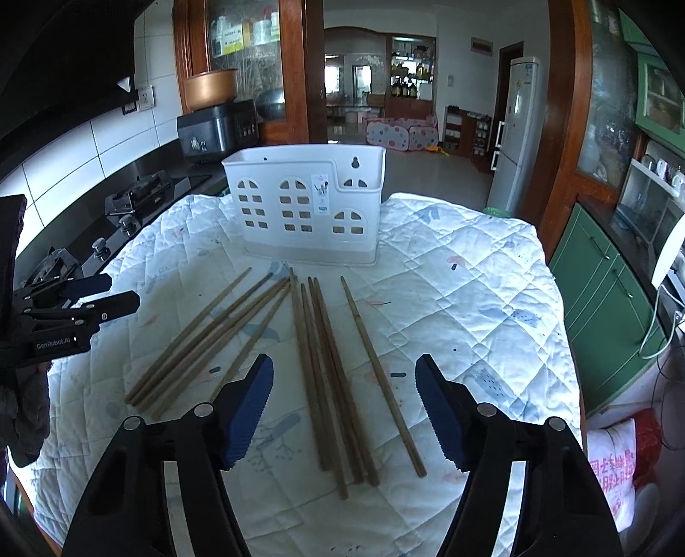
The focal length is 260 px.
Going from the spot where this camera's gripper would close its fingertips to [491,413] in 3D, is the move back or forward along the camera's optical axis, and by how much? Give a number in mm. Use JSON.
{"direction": "back", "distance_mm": 60}

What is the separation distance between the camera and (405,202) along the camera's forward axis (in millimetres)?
439

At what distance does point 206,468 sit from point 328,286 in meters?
0.274

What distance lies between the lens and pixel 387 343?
0.258 meters

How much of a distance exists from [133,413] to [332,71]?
542.6 centimetres

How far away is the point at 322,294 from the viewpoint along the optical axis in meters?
0.309

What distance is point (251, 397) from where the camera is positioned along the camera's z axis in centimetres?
8.7

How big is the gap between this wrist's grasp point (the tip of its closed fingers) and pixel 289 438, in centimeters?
11.3

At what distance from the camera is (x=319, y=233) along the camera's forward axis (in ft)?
1.039

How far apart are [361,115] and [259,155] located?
490.7cm

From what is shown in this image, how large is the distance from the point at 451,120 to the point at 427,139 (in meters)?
0.566

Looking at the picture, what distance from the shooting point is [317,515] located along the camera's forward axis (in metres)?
0.144

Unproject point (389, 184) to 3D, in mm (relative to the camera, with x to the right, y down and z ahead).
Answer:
(486, -1080, 2478)

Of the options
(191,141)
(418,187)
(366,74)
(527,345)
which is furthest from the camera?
(366,74)

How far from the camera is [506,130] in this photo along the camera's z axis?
1483 millimetres

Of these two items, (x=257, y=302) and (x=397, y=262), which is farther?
(x=397, y=262)

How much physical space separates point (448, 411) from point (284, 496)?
162mm

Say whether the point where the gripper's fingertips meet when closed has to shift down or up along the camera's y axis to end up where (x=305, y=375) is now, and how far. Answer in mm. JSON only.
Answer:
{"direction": "down", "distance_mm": 40}

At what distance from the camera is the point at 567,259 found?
0.856 meters

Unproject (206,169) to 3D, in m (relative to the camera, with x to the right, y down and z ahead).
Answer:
(-0.488, -0.443, 0.797)

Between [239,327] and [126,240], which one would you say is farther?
[126,240]

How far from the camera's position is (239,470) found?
0.167 metres

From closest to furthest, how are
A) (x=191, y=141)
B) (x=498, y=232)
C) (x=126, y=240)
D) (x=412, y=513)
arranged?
(x=412, y=513)
(x=498, y=232)
(x=126, y=240)
(x=191, y=141)

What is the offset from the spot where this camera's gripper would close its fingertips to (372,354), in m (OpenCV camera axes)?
(0.029, 0.024, 0.119)

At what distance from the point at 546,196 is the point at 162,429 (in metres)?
1.361

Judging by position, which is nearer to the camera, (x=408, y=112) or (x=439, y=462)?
(x=439, y=462)

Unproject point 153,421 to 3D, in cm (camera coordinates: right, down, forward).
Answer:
(-18.6, 12.8, 18.8)
